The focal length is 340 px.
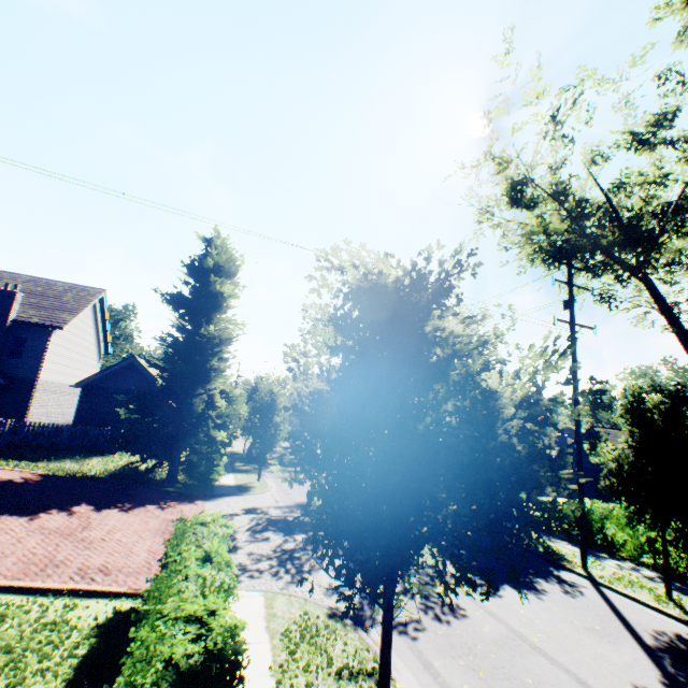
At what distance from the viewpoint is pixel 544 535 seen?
626 inches

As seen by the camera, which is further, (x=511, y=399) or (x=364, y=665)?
(x=364, y=665)

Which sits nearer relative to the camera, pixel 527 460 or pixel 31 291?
pixel 527 460

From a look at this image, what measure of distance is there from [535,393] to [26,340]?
1132 inches

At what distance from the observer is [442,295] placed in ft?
16.5

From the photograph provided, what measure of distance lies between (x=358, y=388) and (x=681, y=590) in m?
14.5

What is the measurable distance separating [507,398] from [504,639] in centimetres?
705

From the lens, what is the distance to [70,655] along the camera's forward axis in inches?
218

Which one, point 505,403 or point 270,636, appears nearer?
point 505,403

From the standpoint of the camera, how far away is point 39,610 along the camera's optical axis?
6547 millimetres

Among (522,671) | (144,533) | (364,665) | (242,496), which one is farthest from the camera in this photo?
(242,496)

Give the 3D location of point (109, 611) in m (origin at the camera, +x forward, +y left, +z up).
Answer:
(6.97, 4.76, -5.41)

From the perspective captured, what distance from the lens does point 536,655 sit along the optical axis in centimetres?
712

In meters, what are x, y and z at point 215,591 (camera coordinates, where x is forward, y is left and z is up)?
(4.80, 1.79, -3.46)

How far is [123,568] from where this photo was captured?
28.4 ft

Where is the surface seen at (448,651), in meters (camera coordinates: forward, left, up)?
(6.95, -2.12, -6.22)

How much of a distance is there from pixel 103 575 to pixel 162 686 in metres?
6.61

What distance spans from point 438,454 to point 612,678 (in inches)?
273

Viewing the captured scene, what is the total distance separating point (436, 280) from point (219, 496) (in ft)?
55.8

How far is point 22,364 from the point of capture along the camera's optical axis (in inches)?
838

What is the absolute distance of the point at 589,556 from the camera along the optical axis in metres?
13.6

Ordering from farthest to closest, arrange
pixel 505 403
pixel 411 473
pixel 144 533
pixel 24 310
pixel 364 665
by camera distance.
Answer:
pixel 24 310 → pixel 144 533 → pixel 364 665 → pixel 411 473 → pixel 505 403

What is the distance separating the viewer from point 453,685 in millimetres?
6047
